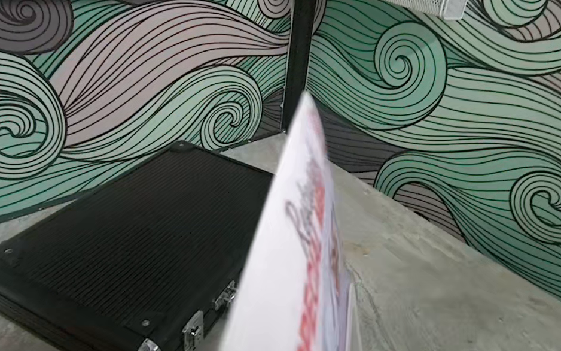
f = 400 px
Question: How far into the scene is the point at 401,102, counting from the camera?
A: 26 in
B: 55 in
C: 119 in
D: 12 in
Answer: A: 26 in

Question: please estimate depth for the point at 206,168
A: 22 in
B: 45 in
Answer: A: 22 in

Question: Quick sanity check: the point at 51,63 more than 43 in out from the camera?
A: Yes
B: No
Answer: B: No

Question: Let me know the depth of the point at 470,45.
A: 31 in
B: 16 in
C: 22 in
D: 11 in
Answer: C: 22 in

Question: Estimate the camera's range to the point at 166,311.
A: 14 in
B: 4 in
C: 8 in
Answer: A: 14 in

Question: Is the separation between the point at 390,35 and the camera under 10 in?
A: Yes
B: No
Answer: B: No

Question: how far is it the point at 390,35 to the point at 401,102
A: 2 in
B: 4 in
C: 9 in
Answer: B: 4 in

